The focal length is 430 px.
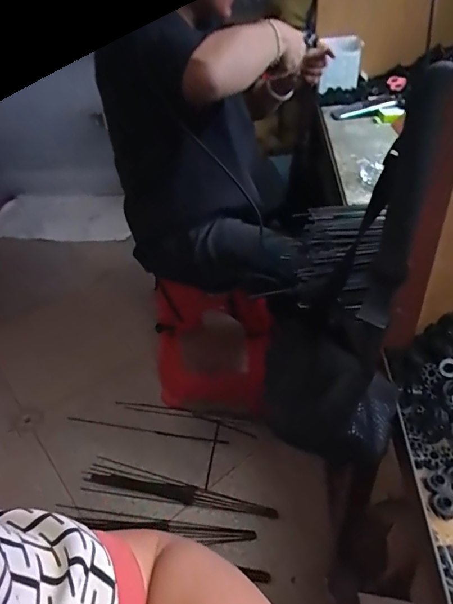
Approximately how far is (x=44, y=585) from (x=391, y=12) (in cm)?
163.0

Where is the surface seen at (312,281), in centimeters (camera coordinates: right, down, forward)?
(10.6, -2.5, 53.0)

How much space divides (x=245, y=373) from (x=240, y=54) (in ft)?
3.131

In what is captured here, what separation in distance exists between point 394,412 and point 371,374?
2.46 inches

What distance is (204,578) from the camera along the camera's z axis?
0.704 feet

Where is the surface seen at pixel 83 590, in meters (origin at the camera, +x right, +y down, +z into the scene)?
(-0.065, 0.130, 0.194)

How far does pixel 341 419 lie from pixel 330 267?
185 mm

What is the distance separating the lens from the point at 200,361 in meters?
1.505

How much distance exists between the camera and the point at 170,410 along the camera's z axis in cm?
147.5

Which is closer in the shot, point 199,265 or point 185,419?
point 199,265

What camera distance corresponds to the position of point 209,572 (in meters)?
0.219

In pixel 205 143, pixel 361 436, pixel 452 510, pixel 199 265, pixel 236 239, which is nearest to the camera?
pixel 452 510

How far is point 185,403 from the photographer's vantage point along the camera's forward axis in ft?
4.896

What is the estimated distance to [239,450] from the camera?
51.46 inches

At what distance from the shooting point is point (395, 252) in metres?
0.342

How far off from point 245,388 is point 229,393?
64mm

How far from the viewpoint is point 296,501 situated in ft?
3.875

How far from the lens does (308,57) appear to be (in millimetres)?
913

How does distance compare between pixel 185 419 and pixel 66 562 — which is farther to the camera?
pixel 185 419

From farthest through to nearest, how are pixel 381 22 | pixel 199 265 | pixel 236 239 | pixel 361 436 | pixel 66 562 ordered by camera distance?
pixel 381 22, pixel 199 265, pixel 236 239, pixel 361 436, pixel 66 562

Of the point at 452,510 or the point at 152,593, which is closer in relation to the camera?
the point at 152,593

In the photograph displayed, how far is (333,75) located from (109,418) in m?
1.373

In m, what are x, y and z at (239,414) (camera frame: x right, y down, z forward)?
(0.041, 0.361, 1.386)
